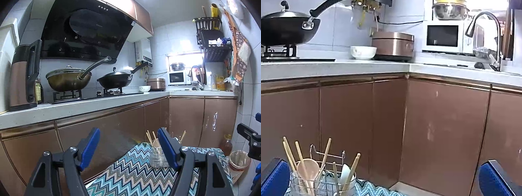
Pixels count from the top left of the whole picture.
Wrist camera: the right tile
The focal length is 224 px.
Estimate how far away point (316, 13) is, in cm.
76.9
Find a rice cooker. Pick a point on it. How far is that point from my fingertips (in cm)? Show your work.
Where the fingertips would meet: at (386, 157), depth ≈ 12.9 cm
Rice cooker: at (394, 45), depth ≈ 154.0 cm
Forward = object depth - fingertip depth = 154.0 - 12.9 = 141.1 cm
Right of the fingertips ≈ 6.6 cm
Down from the fingertips ≈ -39.5 cm
Total distance = √(forward² + right² + down²) = √(141.1² + 6.6² + (-39.5)²) = 146.7 cm
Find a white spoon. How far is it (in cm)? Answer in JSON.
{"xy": [345, 172], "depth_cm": 44.4}
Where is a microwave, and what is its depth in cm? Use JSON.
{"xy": [446, 36], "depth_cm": 157.3}
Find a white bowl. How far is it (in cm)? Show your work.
Position in the image: (363, 51)
Edges: (350, 53), (375, 53)
Apparent size = 375 - 350 = 25 px
True size ≈ 16.7 cm
Depth = focal length · true size / apparent size = 224 · 16.7 / 25 = 149.6 cm
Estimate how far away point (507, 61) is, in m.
1.37
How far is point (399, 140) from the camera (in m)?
1.24
